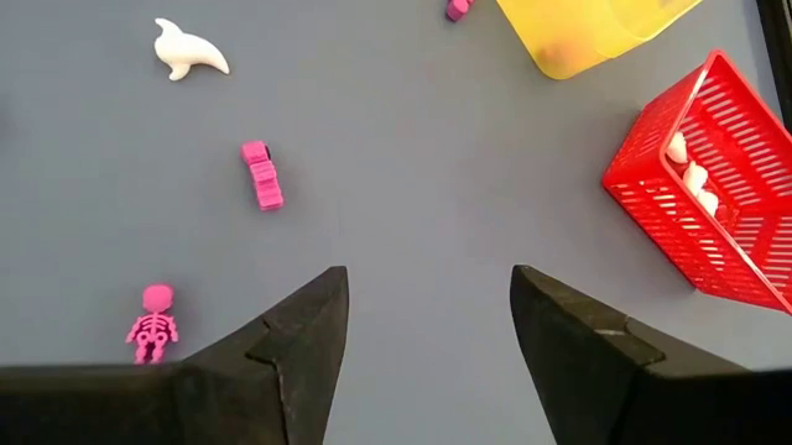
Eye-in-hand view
| the pink skeleton at pixel (154, 324) distance from fingertips | 13 cm. |
| forward gap from the gripper tips along the tool axis to the red basket at pixel (705, 186) | 22 cm. |
| lateral gap from the fingertips to the red basket at pixel (705, 186) | Right 24 cm. |
